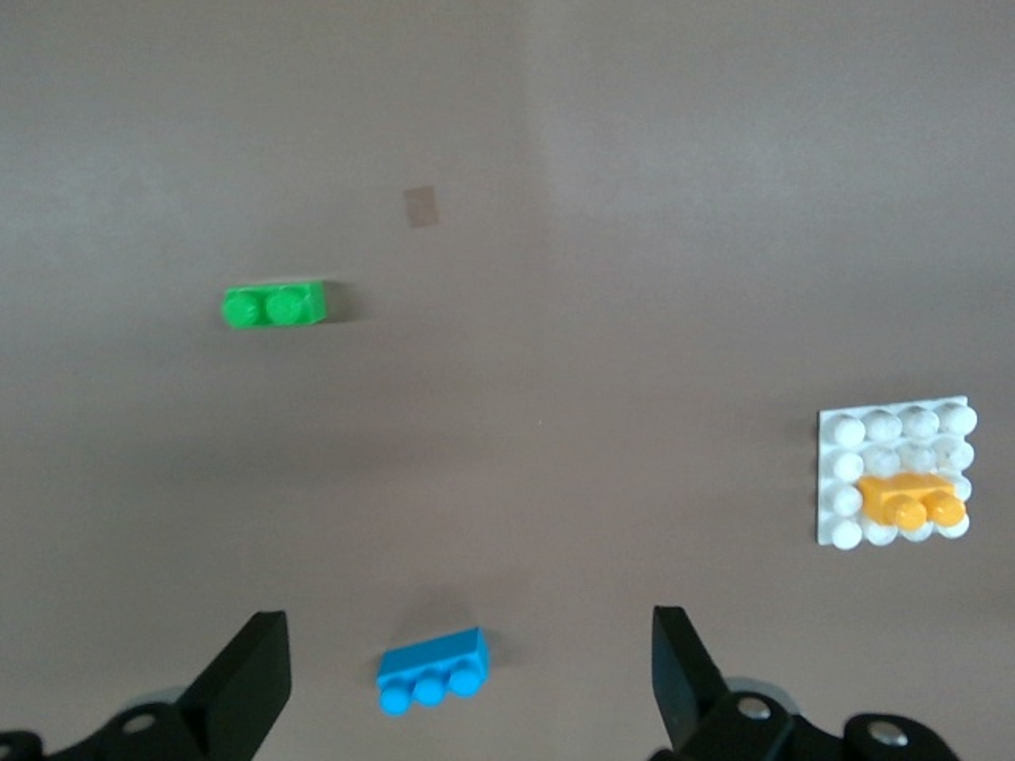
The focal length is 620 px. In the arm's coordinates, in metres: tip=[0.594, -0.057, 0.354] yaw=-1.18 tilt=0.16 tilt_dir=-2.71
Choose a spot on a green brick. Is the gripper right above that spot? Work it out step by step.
Green brick: pixel (279, 305)
Spot straight below the gripper: (496, 356)
Error right in the image ≈ -0.156 m
Error up in the image ≈ 0.052 m
Image right, in the arm's axes = (cos(yaw), sin(yaw)) = (cos(-1.18), sin(-1.18)) = (0.381, -0.925)
Image up, in the arm's axes = (-sin(yaw), cos(yaw)) = (0.925, 0.381)
Move = error right × image right + error up × image up = -0.156 × (0.381, -0.925) + 0.052 × (0.925, 0.381) = (-0.011, 0.164) m
Target = tip + move = (0.594, -0.057) + (-0.011, 0.164) = (0.583, 0.107) m
Length of the move = √((-0.011)² + 0.164²) = 0.164 m
Lined up (within 0.02 m)? 0.164 ≥ 0.02, so no
